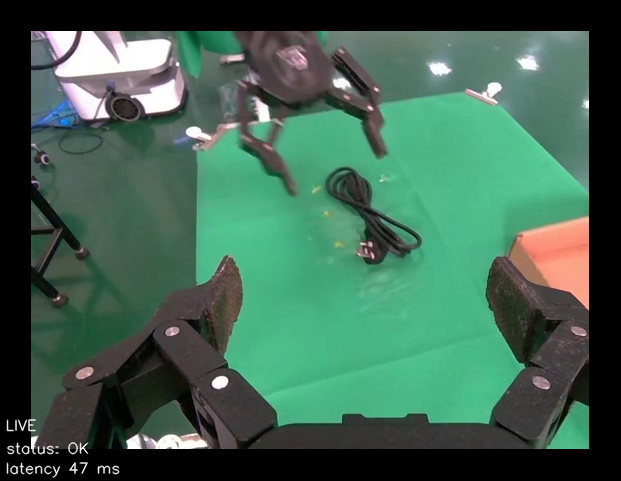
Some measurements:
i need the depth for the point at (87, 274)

about 1.51 metres

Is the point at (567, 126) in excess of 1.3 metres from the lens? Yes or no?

yes

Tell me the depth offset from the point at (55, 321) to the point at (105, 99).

about 0.75 metres

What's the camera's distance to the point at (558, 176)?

about 0.60 metres

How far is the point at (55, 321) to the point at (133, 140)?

about 1.13 metres

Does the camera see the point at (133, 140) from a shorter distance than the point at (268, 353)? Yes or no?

no

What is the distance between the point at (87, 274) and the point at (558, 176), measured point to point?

about 1.57 metres

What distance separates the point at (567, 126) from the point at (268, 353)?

about 2.12 metres

